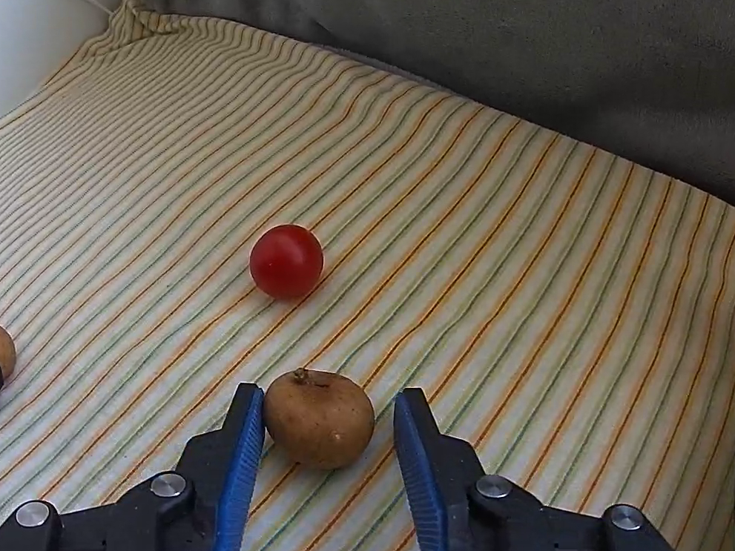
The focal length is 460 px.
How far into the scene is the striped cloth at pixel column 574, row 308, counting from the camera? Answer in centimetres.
14 cm
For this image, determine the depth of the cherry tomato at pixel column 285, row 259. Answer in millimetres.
147 mm
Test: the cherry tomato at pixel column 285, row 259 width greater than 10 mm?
yes
